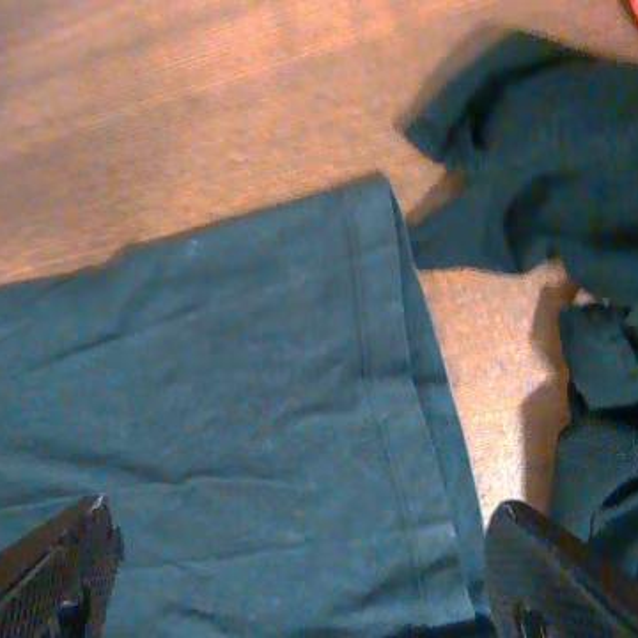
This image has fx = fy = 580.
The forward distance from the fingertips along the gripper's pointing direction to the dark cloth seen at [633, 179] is 19.2 cm.
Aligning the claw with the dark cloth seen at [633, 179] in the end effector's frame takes 15.1 cm right and 2.0 cm up.
